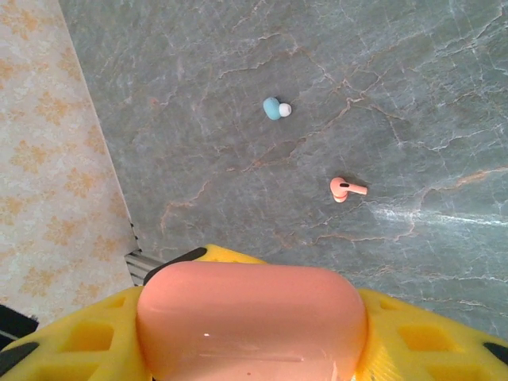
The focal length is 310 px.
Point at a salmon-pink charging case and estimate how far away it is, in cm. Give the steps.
Pixel: (217, 321)
Edges: (137, 321), (366, 321)
Apparent size = 366 - 137 = 229 px
True size ≈ 5.2 cm
Distance from the camera = focal length · true size / apparent size = 310 · 5.2 / 229 = 7.0 cm
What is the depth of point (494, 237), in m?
0.226
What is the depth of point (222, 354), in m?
0.068
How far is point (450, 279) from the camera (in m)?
0.257
